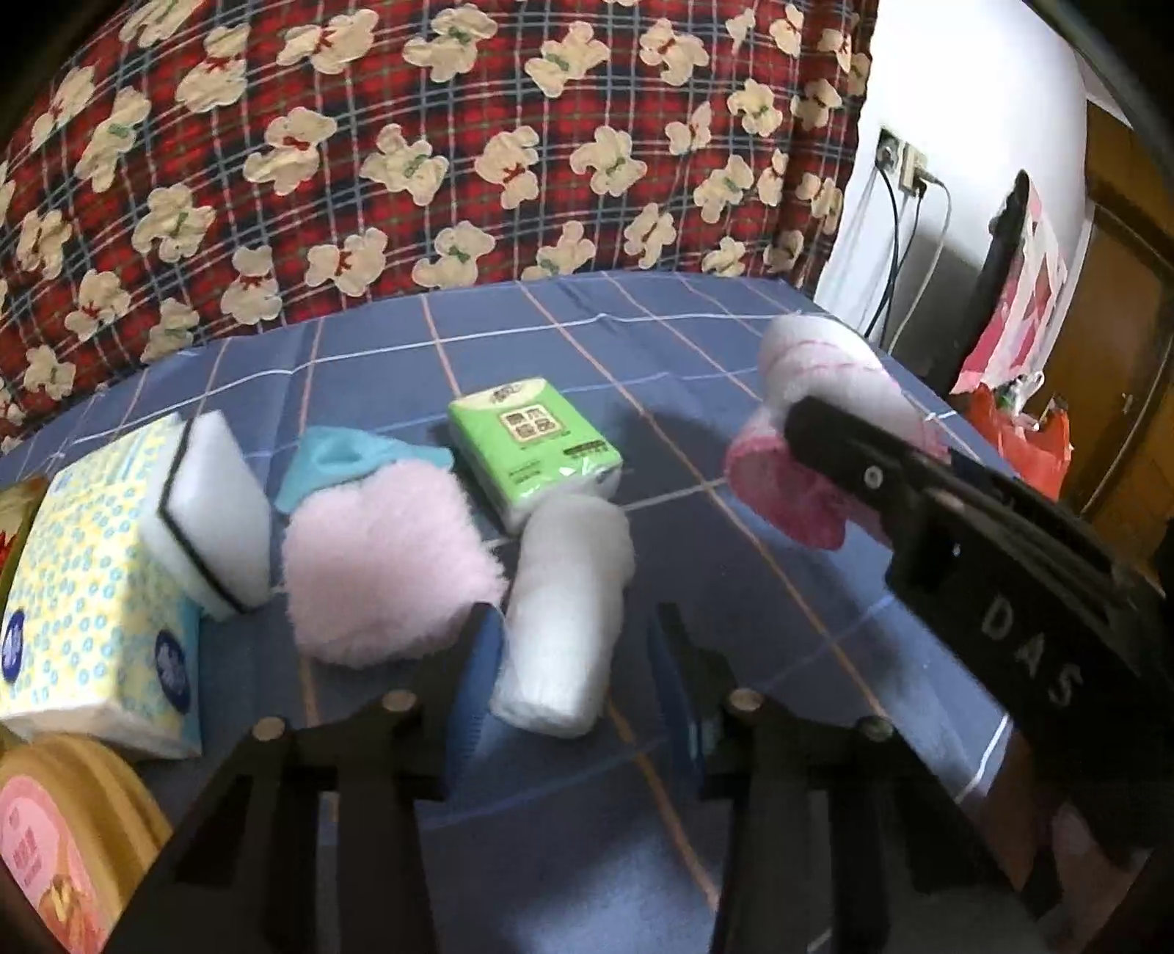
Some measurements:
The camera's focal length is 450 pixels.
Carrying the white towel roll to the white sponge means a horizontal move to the left in the frame.
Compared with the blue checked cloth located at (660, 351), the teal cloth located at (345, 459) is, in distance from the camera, closer.
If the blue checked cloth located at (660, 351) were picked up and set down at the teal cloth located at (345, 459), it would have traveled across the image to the left.
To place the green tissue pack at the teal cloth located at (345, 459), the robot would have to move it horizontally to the left in the image.
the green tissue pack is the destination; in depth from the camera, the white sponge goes farther
